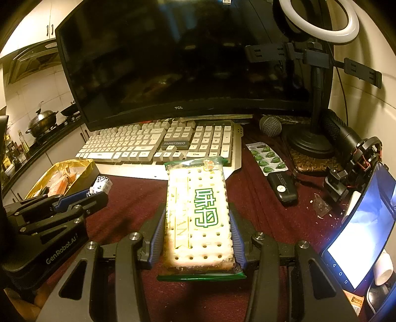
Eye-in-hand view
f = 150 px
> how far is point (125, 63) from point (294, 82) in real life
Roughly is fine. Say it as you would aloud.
Three hundred eighty-five millimetres.
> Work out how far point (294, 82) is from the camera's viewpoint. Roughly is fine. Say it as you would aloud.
Two hundred thirty-eight millimetres.
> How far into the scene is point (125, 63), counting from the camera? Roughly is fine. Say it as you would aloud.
Two hundred seventy-four millimetres.
